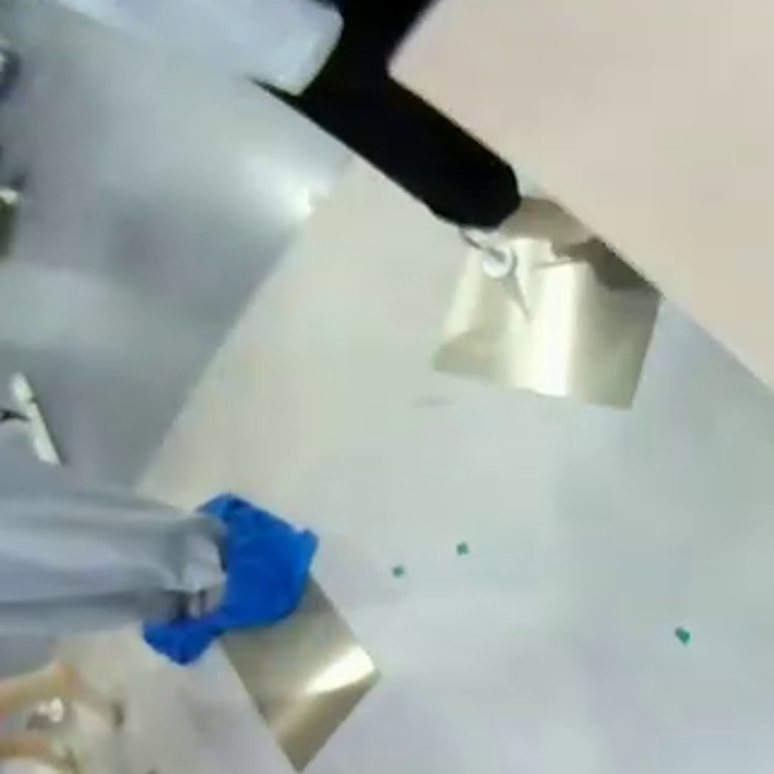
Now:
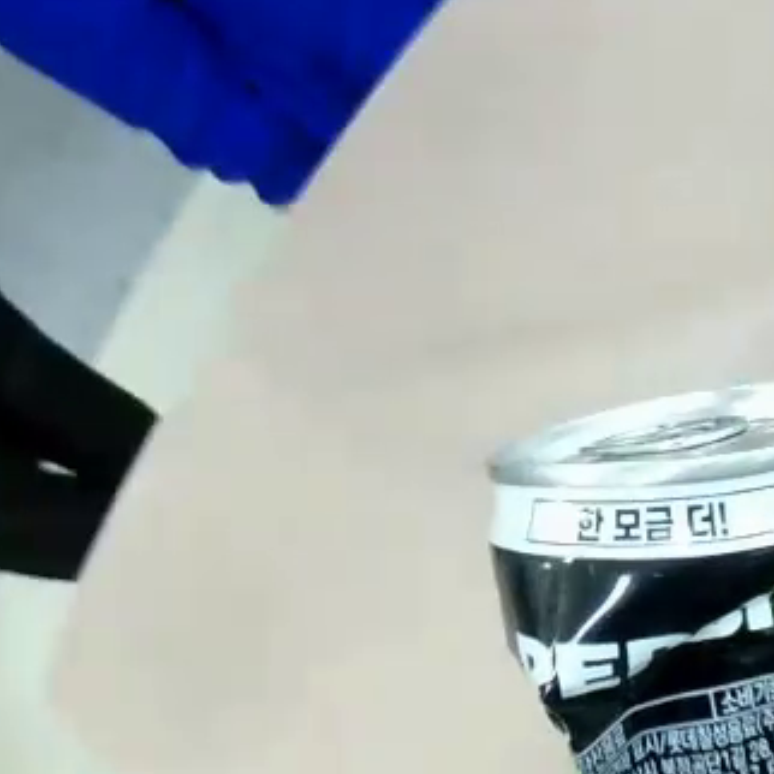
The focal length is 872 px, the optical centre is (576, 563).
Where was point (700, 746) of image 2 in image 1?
moved
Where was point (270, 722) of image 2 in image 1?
[685, 64]
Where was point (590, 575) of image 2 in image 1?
moved
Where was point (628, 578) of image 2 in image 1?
out of view
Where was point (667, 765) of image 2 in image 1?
moved
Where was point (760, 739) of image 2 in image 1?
moved
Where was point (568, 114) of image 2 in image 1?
out of view
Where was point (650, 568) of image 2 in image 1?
moved
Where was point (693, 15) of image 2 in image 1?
out of view
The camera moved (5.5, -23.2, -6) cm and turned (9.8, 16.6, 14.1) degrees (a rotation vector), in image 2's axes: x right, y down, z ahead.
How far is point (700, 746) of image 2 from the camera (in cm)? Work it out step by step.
Same point in image 1: it moved, so can't triangulate
Estimated depth ≈ 9.9 cm
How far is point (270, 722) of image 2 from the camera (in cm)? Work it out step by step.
Same point in image 1: (685, 64)
Lens distortion: too large to triangulate
Estimated depth ≈ 42.2 cm
